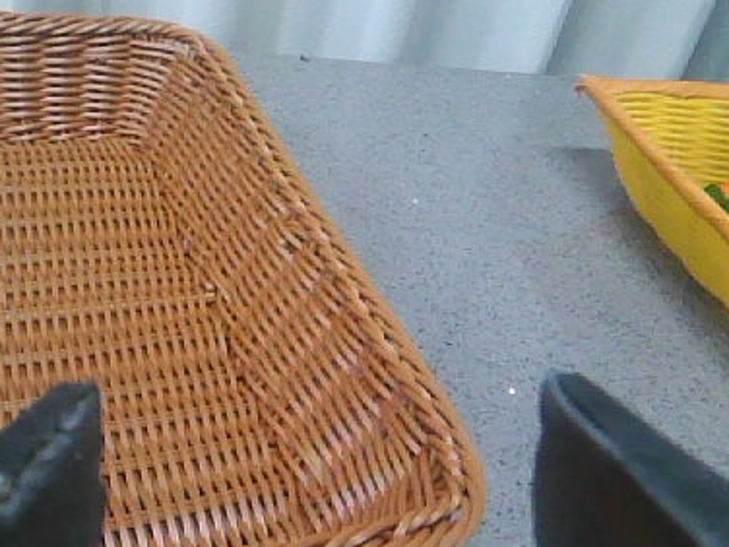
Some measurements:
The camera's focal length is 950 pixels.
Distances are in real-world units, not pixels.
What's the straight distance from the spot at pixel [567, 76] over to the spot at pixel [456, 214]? Approx. 26.2 centimeters.
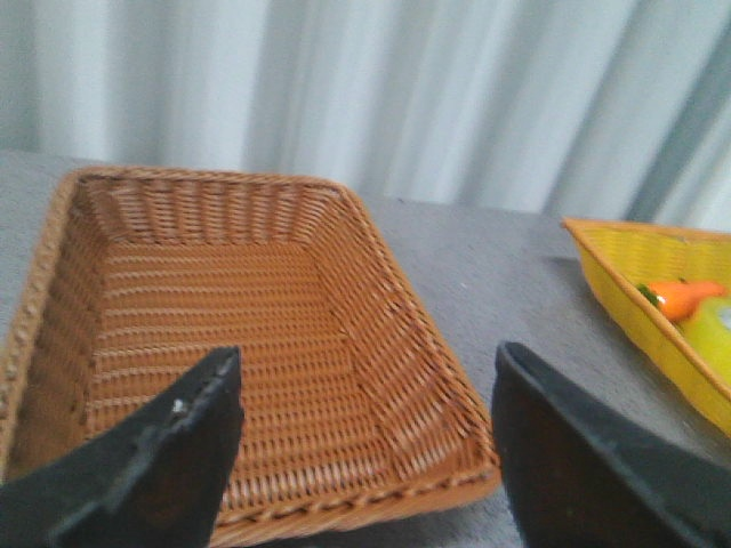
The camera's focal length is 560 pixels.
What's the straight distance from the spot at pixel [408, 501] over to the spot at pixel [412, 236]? Approx. 38.1 centimeters.
